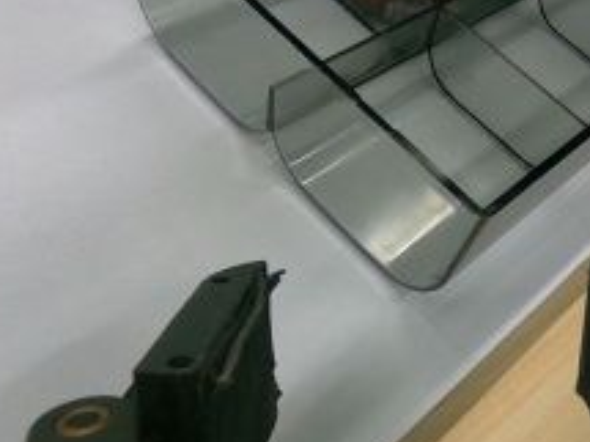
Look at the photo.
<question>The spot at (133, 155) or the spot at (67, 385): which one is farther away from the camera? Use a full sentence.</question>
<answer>Checking the spot at (133, 155) against the spot at (67, 385), the farther from the camera turns out to be the spot at (133, 155).</answer>
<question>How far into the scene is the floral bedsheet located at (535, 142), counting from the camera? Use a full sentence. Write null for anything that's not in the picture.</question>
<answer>null</answer>
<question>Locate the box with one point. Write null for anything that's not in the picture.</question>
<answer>(459, 83)</answer>
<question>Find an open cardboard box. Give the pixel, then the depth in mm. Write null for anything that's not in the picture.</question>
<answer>null</answer>
